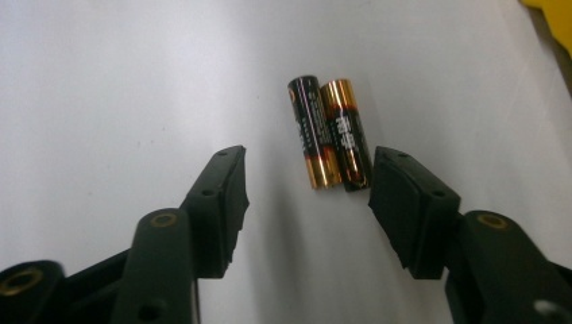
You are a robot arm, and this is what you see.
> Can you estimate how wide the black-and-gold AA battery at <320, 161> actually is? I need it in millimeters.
About 12 millimeters.
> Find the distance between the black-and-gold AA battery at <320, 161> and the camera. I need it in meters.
About 0.125 meters.
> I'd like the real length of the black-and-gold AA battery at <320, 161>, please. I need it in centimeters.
About 4.9 centimeters.
